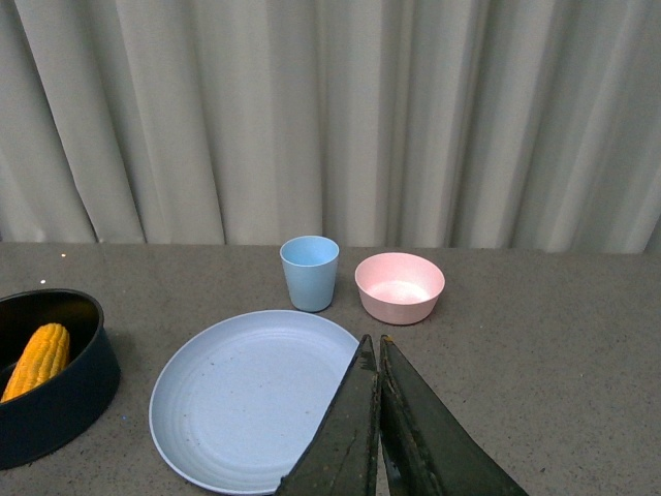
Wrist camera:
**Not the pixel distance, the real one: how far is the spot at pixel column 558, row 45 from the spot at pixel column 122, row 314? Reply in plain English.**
Going straight from the spot at pixel column 558, row 45 to the spot at pixel column 122, row 314 covers 712mm.

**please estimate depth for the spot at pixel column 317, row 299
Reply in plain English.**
In camera coordinates, the spot at pixel column 317, row 299 has a depth of 545mm.

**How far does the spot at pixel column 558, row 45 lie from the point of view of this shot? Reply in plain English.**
Measured from the camera, the spot at pixel column 558, row 45 is 572mm away.

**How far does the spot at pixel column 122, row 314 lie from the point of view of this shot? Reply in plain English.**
The spot at pixel column 122, row 314 sits 561mm from the camera.

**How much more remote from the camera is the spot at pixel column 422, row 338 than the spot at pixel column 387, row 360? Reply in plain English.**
The spot at pixel column 422, row 338 is farther from the camera than the spot at pixel column 387, row 360 by 425mm.

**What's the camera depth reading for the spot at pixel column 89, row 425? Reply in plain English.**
Looking through the camera, the spot at pixel column 89, row 425 is about 407mm away.

